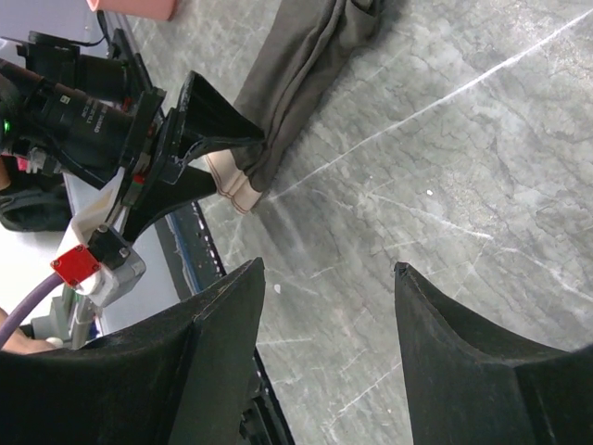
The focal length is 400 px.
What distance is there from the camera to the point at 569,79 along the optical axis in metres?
0.17

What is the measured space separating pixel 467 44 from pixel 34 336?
1.26m

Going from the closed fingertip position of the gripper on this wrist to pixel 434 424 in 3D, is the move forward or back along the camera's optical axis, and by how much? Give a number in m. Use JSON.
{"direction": "back", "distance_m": 0.070}

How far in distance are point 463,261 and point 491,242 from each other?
20mm

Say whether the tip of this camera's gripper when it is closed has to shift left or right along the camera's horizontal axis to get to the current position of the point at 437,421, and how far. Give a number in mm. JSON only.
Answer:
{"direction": "right", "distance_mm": 17}

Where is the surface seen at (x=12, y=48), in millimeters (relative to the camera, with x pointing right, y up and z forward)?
(-345, 213, 529)

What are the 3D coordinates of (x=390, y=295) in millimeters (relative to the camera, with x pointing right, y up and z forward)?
(63, -49, 265)

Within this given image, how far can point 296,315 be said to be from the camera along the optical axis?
0.35 m

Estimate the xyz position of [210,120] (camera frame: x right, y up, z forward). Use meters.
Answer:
(-0.064, 0.078, 0.315)

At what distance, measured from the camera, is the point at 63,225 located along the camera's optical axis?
109.47 inches

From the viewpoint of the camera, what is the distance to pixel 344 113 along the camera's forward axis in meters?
0.29

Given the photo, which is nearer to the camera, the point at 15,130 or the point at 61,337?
the point at 15,130

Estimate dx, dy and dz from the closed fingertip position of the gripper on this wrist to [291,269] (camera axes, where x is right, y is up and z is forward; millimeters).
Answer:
(-15, -22, 202)

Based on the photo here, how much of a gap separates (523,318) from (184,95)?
262 mm

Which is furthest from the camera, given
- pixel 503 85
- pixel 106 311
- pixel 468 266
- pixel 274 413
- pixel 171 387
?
pixel 106 311

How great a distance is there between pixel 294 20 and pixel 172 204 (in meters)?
0.18

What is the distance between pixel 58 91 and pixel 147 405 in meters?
0.28

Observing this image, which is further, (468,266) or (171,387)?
(468,266)

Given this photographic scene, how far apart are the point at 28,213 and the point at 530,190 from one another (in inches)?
119.91

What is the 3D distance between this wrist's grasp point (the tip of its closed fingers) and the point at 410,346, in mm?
49

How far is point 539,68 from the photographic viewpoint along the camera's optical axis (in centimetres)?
18.1

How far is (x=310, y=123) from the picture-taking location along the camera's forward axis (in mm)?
320

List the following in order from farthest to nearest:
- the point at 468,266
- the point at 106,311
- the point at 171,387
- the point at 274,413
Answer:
the point at 106,311 → the point at 274,413 → the point at 468,266 → the point at 171,387

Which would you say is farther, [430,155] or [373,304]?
[373,304]

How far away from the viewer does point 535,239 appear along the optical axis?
0.19 metres

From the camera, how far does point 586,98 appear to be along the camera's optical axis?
0.547 ft

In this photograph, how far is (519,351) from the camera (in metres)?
0.06
